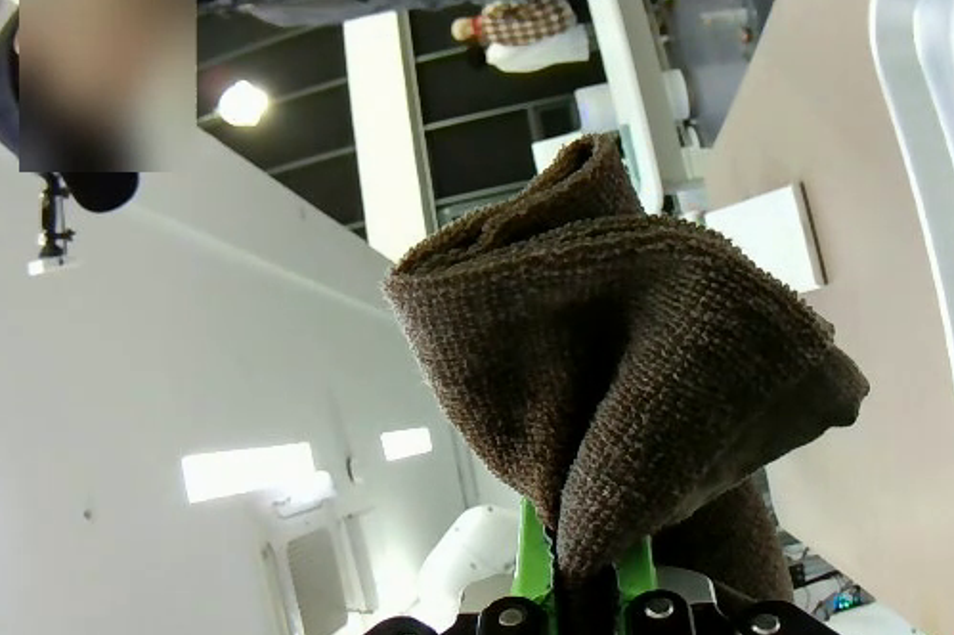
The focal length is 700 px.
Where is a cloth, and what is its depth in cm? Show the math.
Position in the image: (610, 356)
Edges: (528, 495), (809, 310)
Size in pixels = √((809 - 528)² + (495 - 310)²) = 336 px
Actual size ≈ 6.0 cm
Depth = focal length × actual size / size in pixels = 700 × 6.0 / 336 = 12.5 cm
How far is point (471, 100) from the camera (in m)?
6.358
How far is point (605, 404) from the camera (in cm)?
11.6
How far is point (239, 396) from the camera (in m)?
2.721
